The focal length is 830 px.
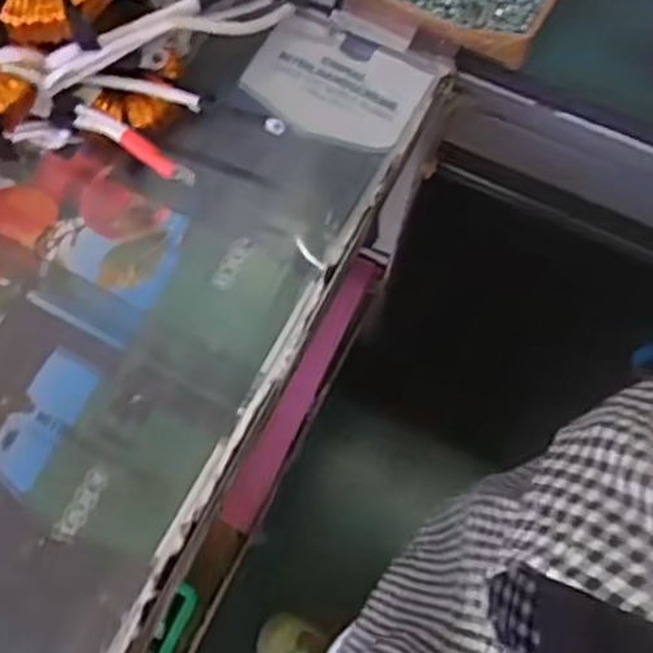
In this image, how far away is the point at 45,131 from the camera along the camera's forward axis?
2.151 ft

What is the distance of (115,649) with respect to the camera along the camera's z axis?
556 millimetres

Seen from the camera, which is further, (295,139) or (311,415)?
(311,415)

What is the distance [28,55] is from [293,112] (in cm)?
22.7

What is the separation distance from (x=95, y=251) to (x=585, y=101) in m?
0.449

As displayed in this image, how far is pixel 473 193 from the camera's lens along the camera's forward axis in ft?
4.228

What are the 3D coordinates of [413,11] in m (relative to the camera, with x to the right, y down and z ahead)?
(0.078, -0.286, 0.738)

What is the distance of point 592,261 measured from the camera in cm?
134.9

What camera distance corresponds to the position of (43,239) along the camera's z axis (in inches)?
25.94

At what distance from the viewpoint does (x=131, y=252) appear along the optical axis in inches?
26.07

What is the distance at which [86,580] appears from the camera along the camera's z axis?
57.3 centimetres

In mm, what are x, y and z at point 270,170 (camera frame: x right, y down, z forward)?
(-48, -134, 699)

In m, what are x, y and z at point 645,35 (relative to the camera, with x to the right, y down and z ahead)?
(0.283, -0.260, 0.746)

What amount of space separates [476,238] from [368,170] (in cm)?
68.0

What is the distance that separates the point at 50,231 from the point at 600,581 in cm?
52.5

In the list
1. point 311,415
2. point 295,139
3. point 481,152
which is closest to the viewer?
point 295,139

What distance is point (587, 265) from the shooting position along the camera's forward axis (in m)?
1.358

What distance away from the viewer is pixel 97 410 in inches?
24.27

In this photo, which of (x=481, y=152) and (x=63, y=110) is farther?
(x=481, y=152)

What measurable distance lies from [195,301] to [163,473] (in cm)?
13.5

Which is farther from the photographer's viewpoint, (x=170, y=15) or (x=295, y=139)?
(x=295, y=139)

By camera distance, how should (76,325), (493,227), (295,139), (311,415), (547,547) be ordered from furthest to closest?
(493,227) > (311,415) > (295,139) > (76,325) > (547,547)

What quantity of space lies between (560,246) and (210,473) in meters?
0.893
